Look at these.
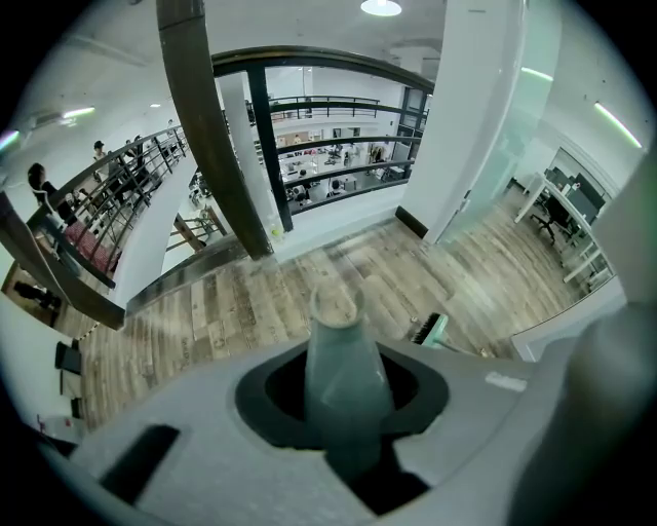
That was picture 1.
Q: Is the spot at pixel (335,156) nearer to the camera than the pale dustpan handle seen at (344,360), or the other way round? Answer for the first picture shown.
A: pale dustpan handle seen at (344,360)
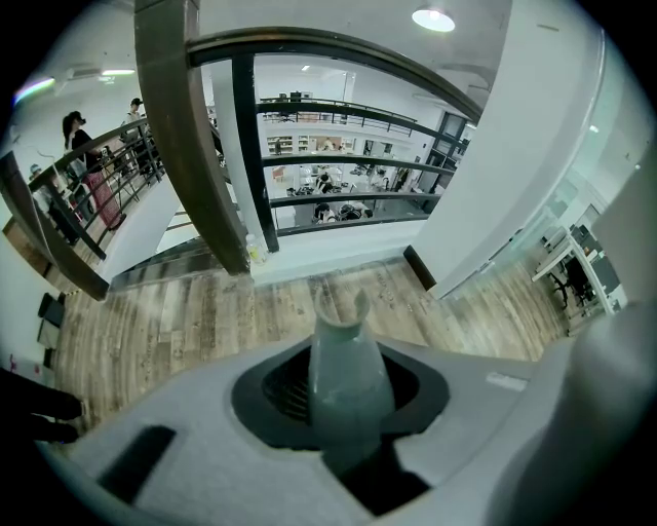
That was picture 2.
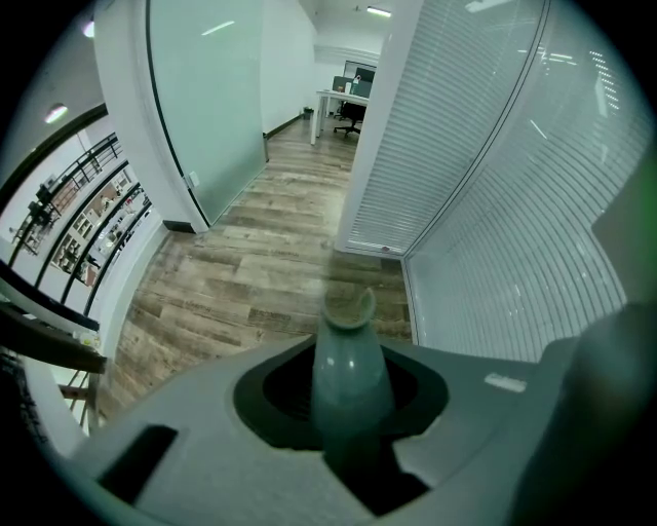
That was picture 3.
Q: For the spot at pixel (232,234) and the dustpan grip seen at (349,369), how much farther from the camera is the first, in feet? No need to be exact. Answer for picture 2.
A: 2
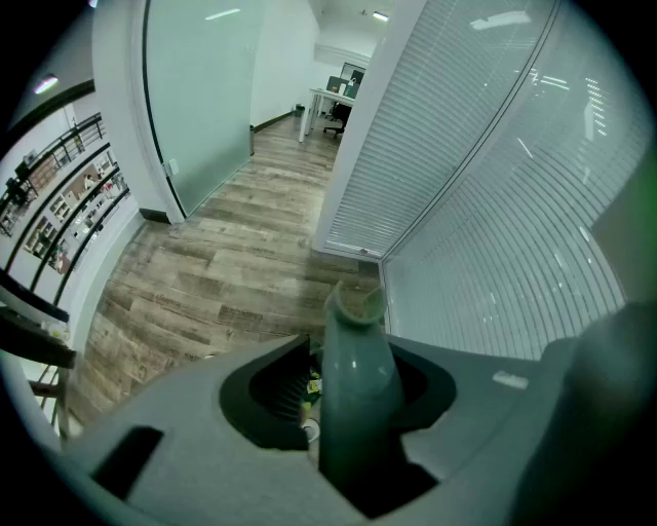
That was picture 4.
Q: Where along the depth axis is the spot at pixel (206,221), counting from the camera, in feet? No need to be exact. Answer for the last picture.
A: 3
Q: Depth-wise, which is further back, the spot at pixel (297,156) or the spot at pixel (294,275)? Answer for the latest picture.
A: spot at pixel (297,156)
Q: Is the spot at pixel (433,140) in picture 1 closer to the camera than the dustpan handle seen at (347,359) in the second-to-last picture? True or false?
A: false
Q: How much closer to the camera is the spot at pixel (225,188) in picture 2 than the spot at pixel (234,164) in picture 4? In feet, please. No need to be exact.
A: 2
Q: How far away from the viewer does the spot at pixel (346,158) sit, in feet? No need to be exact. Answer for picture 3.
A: 6
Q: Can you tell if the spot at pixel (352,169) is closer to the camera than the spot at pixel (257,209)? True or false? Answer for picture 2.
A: false
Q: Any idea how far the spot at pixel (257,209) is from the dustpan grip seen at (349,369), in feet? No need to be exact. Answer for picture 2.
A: 2
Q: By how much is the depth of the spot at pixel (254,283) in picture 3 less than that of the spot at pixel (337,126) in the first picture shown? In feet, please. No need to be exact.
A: 15
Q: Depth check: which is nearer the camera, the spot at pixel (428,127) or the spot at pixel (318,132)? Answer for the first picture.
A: spot at pixel (428,127)
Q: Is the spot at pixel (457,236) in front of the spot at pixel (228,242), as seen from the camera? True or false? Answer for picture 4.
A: true
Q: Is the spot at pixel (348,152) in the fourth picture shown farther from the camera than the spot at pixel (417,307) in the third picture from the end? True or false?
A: false
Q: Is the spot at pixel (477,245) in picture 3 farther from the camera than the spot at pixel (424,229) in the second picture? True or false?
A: false
